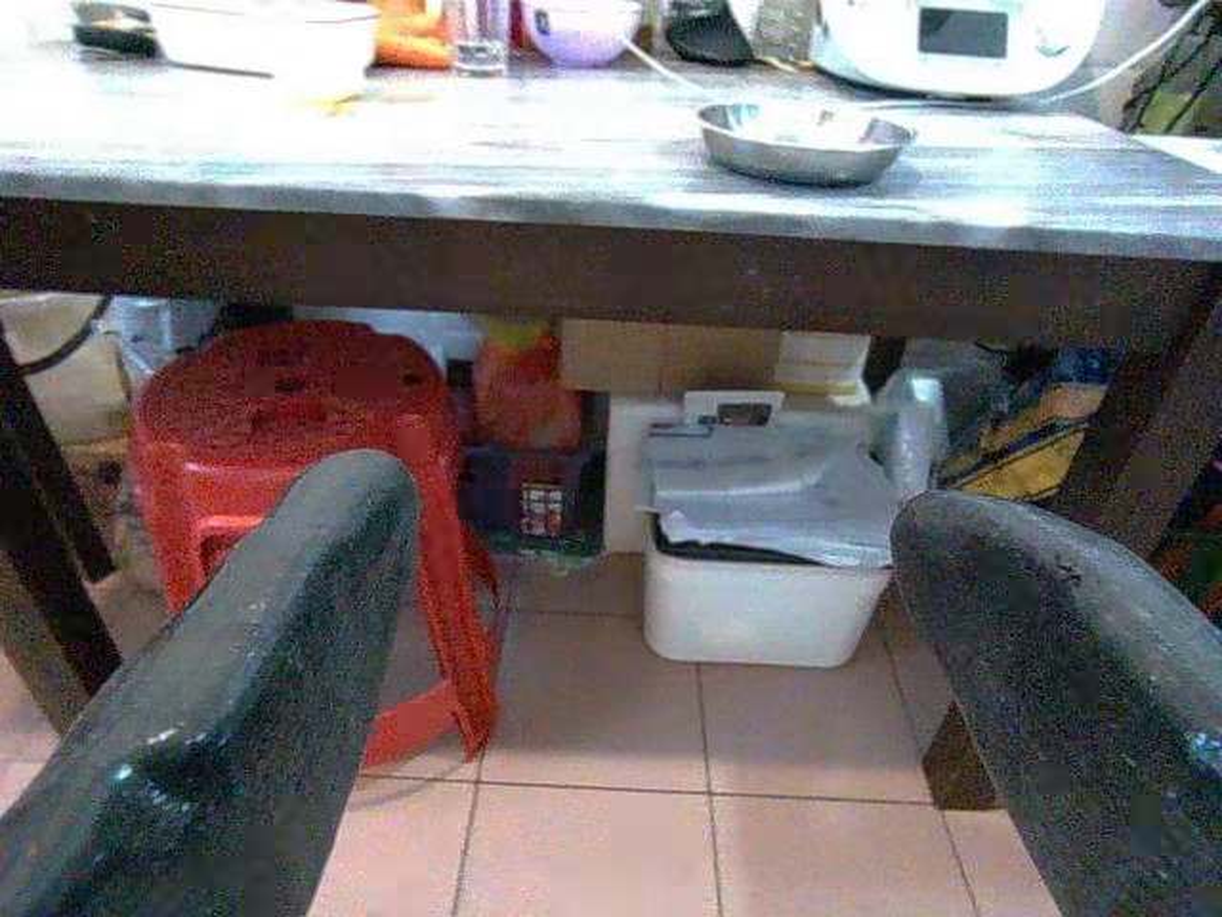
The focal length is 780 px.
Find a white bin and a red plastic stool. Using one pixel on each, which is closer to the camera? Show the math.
White bin: at (764, 575), depth ~ 99.4 cm
Red plastic stool: at (308, 409), depth ~ 74.9 cm
Compare the depths: 74.9 < 99.4
Answer: red plastic stool
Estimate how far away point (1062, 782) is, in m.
0.073
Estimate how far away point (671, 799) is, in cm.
94.3
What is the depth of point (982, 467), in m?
1.030
